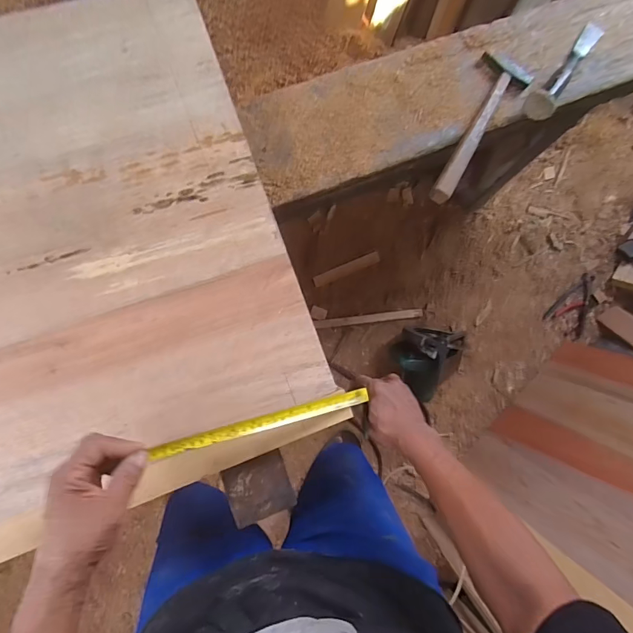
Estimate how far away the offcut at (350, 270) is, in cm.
122.1
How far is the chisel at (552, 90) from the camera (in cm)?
68.2
